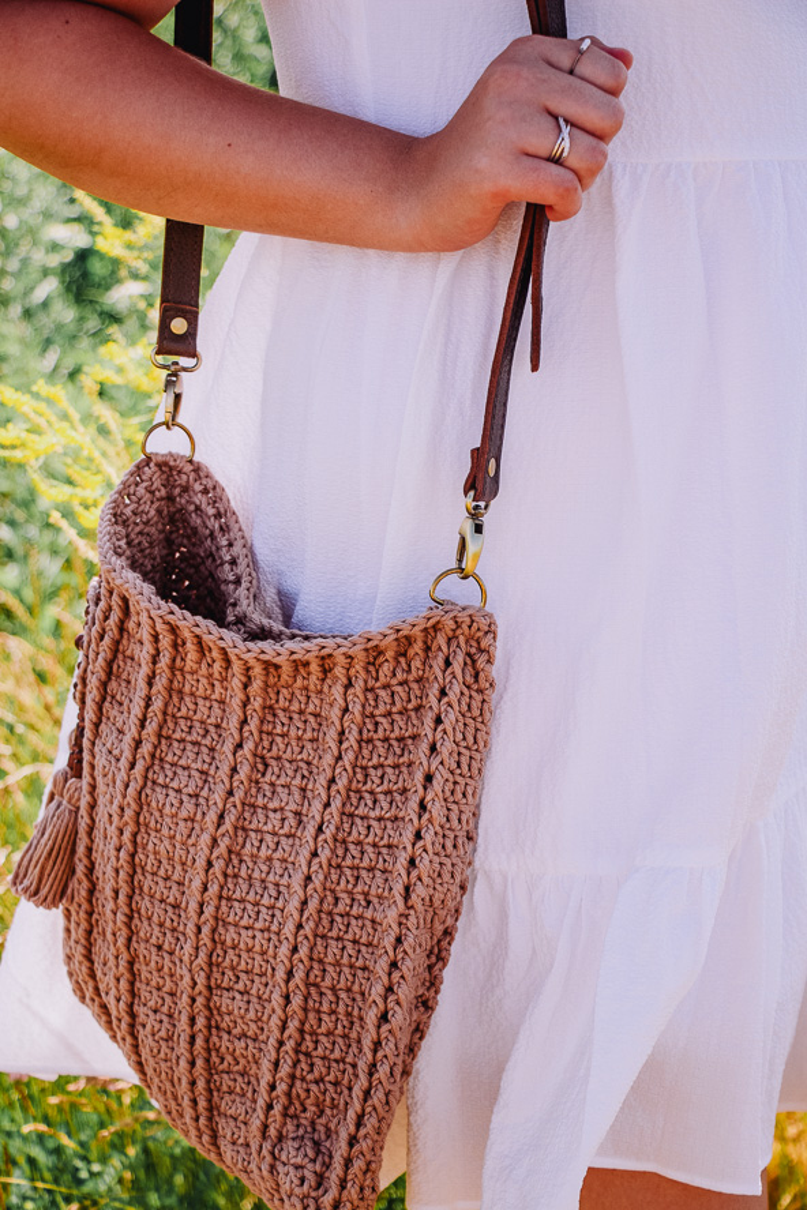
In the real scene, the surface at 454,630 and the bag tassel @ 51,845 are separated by 27.7 cm, point to point.
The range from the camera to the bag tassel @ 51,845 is 87.9 cm.
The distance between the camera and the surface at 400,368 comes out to 81.2 cm.
